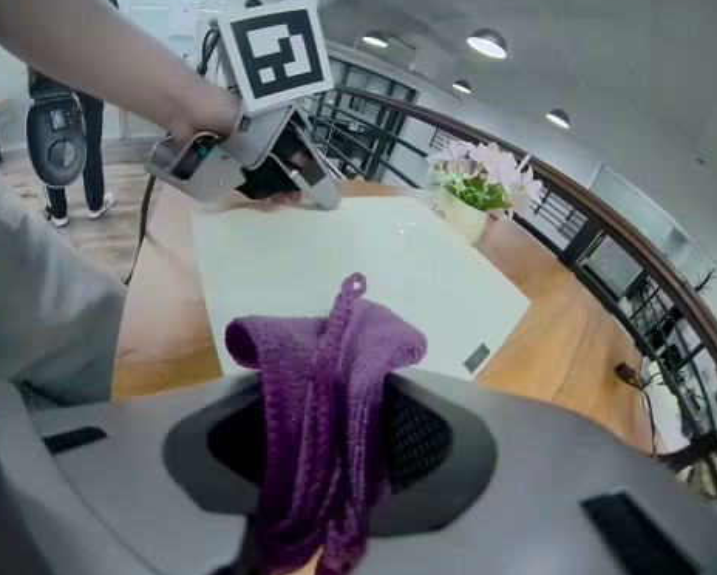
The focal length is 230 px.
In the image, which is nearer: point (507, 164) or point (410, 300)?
point (410, 300)

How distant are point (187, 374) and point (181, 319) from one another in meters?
0.051

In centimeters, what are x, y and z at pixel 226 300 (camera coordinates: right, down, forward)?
(-8.4, 1.0, 13.6)

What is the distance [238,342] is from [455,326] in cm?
16.6

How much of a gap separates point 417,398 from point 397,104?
1654 millimetres

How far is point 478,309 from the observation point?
220 millimetres

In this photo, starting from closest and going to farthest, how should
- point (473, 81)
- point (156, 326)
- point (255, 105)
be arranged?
point (255, 105) < point (156, 326) < point (473, 81)

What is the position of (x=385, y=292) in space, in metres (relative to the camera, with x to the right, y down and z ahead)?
(0.022, 0.005, 0.192)

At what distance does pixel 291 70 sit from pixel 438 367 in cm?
22.4

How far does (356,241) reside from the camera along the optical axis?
226mm

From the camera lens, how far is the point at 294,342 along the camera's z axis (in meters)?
0.094

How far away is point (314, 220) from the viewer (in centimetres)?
22.9

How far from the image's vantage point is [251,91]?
0.103 metres

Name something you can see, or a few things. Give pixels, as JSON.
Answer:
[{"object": "cloth", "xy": [325, 359]}]

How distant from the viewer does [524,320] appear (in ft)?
1.138

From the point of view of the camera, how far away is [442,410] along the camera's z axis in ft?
0.234

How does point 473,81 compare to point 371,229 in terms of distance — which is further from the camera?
point 473,81

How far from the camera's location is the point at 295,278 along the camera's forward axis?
0.554ft
